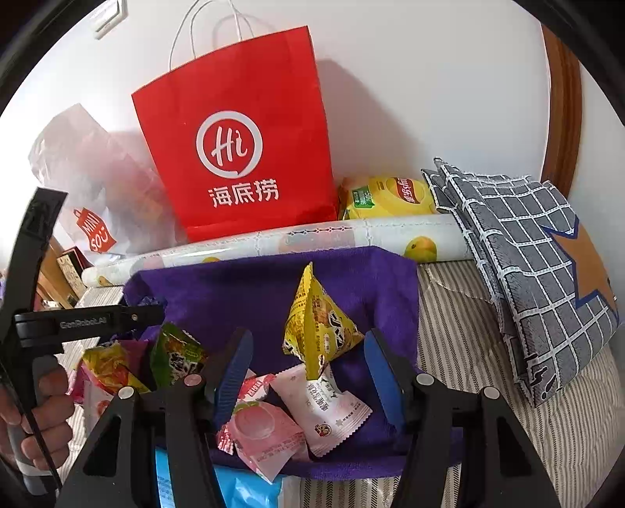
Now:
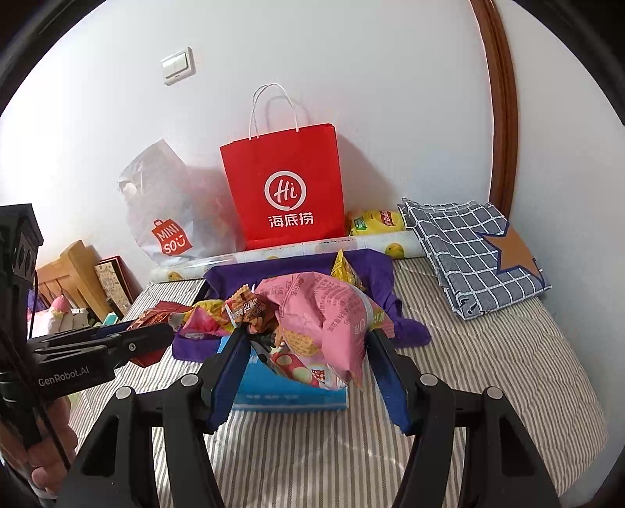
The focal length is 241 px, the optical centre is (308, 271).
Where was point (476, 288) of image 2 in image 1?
[556, 341]
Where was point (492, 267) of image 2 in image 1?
[570, 295]
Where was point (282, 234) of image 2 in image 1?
[232, 217]
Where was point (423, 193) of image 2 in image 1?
[460, 159]
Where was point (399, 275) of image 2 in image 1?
[427, 299]
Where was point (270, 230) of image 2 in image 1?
[213, 212]
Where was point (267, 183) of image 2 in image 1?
[199, 135]
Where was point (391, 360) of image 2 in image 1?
on the gripper
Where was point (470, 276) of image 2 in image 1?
[548, 315]
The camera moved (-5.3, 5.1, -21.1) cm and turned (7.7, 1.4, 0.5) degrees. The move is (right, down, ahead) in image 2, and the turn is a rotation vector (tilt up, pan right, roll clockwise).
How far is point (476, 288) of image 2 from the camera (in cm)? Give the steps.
In image 1: (556, 341)
Lens distortion: too large to triangulate
Depth by eye ≈ 33.1 cm
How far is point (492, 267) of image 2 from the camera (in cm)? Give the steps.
In image 1: (570, 295)
Lens distortion: too large to triangulate
Depth by eye ≈ 36.0 cm
